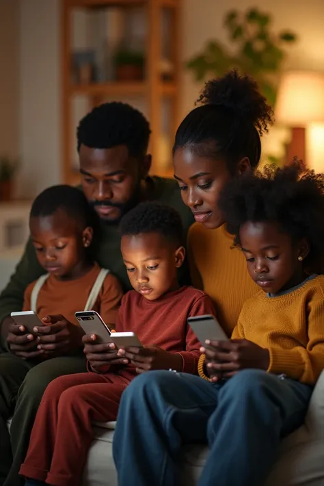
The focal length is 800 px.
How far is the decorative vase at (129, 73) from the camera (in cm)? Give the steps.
Endpoints: (115, 72), (143, 72)
Physical size ≈ 17.2 cm
Apparent size = 143 − 115 = 28 px
Distance = focal length × physical size / apparent size = 800 × 17.2 / 28 = 491.4 cm
